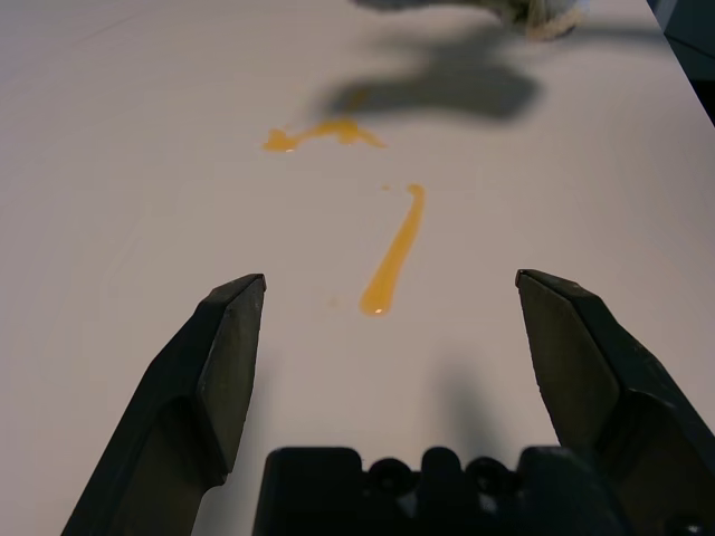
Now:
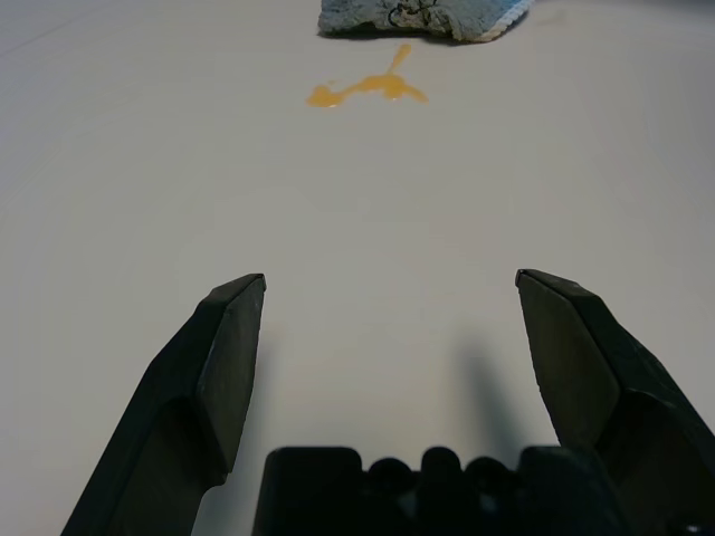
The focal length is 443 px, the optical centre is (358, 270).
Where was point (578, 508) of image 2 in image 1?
on the gripper
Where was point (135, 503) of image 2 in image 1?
on the gripper
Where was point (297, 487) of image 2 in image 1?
on the gripper
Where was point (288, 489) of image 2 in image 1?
on the gripper
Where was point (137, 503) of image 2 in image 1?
on the gripper
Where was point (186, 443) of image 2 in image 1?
on the gripper
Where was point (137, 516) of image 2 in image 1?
on the gripper
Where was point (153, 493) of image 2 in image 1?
on the gripper
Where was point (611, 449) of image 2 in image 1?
on the gripper
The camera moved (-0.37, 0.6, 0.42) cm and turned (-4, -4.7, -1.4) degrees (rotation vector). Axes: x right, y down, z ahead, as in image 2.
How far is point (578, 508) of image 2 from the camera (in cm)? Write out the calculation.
In image 1: it moves with the camera, so can't triangulate
Estimated depth ≈ 5.9 cm
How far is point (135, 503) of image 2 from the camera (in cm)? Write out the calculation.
In image 1: it moves with the camera, so can't triangulate
Estimated depth ≈ 6.2 cm
